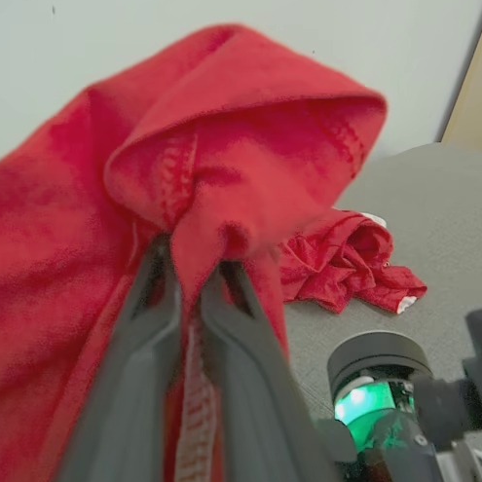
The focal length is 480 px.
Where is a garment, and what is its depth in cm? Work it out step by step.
Pixel: (336, 257)
Opposite edges: (353, 296), (354, 213)
Size in the image = √((354 - 353)² + (296 - 213)²) = 83 px
True size ≈ 9.1 cm
Depth = focal length · true size / size in the image = 480 · 9.1 / 83 = 52.6 cm
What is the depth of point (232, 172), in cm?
9.4
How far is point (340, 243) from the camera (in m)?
0.51
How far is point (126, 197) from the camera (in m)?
0.10
